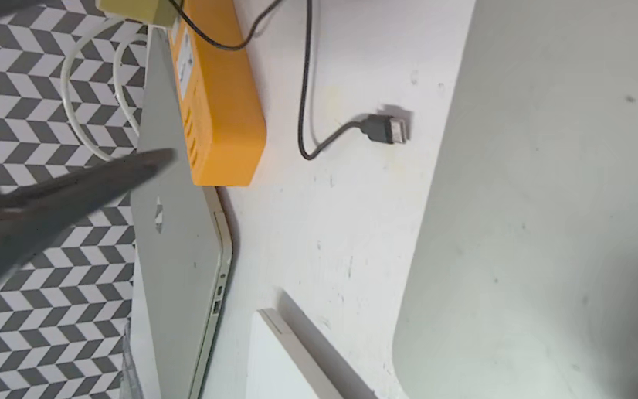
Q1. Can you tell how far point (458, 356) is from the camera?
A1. Maybe 0.148 m.

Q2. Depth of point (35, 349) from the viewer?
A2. Approximately 0.752 m.

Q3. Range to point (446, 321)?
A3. 0.151 m from the camera.

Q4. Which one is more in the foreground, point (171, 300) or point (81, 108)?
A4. Closer: point (171, 300)

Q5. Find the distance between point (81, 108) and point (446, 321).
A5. I'd say 0.631 m.

